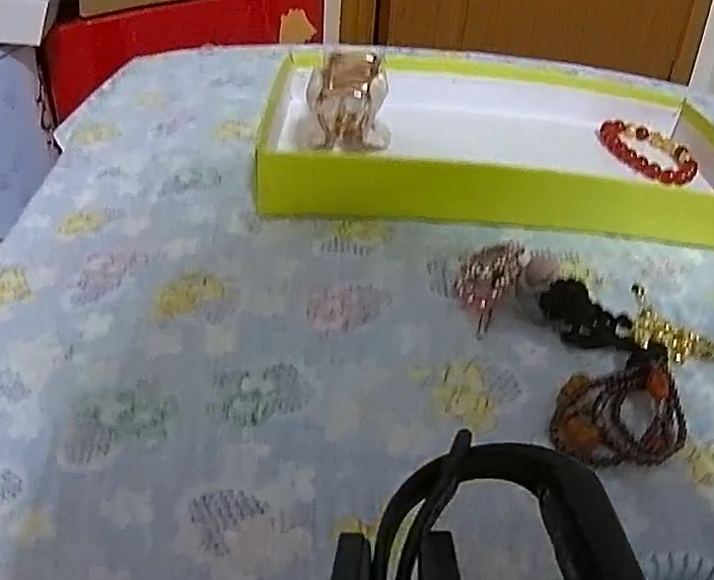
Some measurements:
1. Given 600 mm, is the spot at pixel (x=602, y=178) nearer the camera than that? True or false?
True
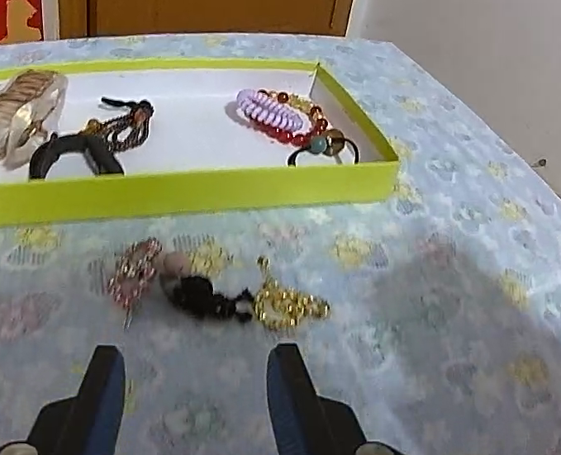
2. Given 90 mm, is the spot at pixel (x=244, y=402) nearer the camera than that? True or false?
False
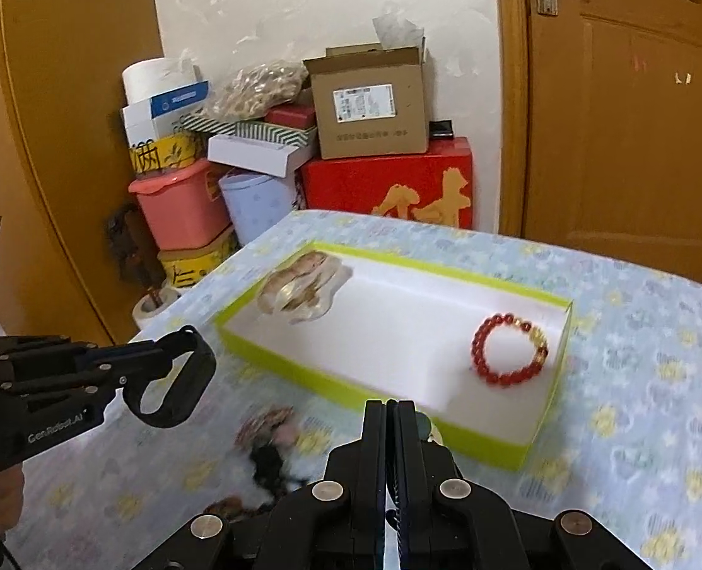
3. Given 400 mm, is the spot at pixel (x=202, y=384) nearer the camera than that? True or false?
True
